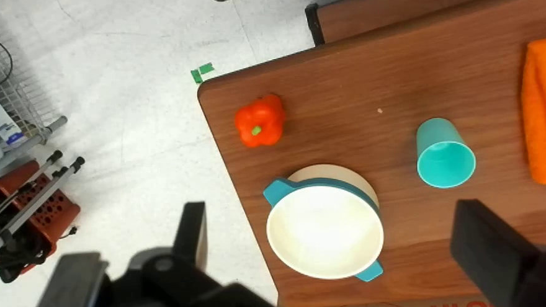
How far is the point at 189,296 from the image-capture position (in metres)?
0.099

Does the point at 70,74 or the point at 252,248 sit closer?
the point at 70,74

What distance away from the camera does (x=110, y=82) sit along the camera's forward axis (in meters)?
1.462

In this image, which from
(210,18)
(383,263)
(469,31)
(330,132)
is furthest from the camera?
(210,18)

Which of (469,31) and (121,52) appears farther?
(121,52)

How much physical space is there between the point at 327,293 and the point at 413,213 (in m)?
0.179

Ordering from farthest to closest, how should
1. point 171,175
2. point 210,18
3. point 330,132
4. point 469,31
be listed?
point 171,175, point 210,18, point 330,132, point 469,31

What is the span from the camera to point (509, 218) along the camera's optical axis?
53.4 cm

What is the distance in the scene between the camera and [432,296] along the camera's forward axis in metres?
0.606

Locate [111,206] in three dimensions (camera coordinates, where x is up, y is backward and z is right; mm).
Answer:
(-205, -1718, -622)

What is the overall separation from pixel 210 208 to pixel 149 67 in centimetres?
54.2

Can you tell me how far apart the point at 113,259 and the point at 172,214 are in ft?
1.290

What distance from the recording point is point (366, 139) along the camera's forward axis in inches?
20.32

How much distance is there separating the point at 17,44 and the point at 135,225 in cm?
75.6

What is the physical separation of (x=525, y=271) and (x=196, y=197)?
1.547 m

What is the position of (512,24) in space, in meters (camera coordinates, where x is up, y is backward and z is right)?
(0.119, -0.437, 0.221)

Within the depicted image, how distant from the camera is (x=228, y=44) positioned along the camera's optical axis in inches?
52.40

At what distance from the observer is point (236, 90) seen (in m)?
0.521

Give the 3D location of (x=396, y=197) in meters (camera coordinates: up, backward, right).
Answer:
(-0.053, -0.545, 0.145)

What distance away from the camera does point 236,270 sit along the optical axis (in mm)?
1768

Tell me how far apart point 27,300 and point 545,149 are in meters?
2.261

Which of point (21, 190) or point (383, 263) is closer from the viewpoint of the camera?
point (383, 263)

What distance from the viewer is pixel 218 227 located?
1.678 metres
